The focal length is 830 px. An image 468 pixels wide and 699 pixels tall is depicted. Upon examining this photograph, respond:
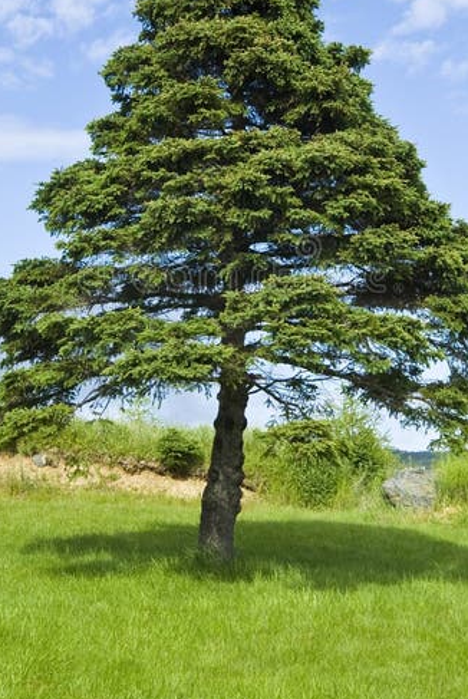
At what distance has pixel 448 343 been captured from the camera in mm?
12043

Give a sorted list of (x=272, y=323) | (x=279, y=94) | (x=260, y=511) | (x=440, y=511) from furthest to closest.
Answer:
(x=440, y=511)
(x=260, y=511)
(x=279, y=94)
(x=272, y=323)

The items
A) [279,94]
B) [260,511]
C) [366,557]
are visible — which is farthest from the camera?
[260,511]

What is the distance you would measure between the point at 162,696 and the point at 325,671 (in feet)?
6.16

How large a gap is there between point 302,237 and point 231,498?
4163 millimetres

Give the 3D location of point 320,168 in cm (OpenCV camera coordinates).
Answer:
(119, -248, 1118)

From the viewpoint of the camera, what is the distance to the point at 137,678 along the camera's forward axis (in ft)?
24.9

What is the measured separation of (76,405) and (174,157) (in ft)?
12.3

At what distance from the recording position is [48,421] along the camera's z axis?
11.9 meters

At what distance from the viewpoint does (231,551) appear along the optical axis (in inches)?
510

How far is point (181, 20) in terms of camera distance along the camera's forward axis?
1189cm

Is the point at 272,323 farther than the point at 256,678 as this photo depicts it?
Yes

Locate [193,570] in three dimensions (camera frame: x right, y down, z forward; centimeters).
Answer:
(-57, 307, 1205)

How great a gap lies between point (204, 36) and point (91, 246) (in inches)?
136

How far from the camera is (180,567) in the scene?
12.2 m

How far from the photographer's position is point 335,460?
11205 millimetres

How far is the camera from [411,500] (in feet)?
87.0

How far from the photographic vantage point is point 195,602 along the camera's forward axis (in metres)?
10.3

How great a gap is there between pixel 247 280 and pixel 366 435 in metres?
16.8

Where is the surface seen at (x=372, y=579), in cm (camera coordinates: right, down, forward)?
(208, 340, 1285)

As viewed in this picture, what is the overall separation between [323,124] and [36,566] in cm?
772

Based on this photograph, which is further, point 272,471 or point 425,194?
point 272,471

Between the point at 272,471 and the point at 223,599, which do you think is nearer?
the point at 223,599
